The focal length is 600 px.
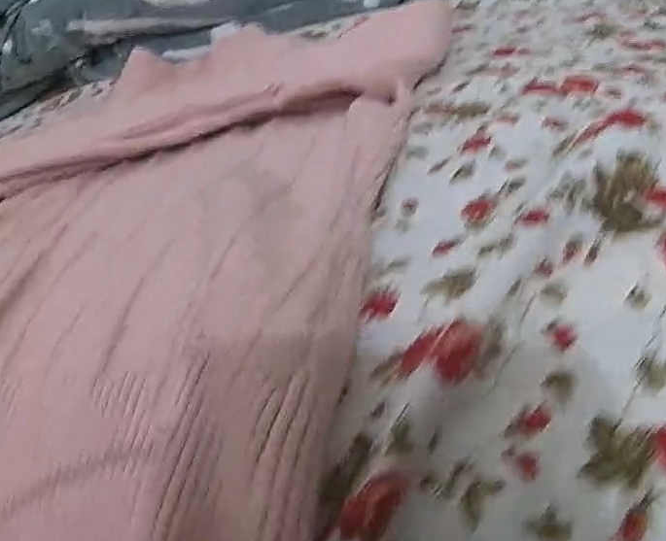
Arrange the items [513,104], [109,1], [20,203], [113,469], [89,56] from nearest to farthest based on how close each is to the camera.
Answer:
[113,469] → [513,104] → [20,203] → [109,1] → [89,56]

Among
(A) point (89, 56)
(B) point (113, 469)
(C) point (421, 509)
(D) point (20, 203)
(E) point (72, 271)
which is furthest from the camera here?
(A) point (89, 56)

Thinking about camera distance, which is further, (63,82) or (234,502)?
(63,82)

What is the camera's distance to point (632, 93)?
0.266 m

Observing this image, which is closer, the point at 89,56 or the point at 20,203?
the point at 20,203

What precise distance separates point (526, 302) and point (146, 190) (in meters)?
0.195

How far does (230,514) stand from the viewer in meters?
0.127

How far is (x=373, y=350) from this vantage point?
0.517 ft

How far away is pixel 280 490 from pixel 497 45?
35.0 cm

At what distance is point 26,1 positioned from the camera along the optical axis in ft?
1.841

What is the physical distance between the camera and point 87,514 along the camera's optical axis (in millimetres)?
145

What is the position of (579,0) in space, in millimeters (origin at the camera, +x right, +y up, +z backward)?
(215, 247, -460)

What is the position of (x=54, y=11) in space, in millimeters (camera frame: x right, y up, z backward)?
(-274, 288, -542)

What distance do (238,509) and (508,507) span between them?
61mm

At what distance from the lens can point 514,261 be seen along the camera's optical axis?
0.164 metres

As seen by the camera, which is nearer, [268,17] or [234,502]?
[234,502]

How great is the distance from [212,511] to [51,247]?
0.178 metres

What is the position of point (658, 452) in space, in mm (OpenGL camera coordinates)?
(76, -37, -120)

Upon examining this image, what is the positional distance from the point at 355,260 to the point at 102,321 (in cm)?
8.9

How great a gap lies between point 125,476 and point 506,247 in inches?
4.89

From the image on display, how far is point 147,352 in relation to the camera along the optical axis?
0.590ft

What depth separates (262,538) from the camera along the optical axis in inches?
4.75

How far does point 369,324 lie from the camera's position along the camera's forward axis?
16.4 cm
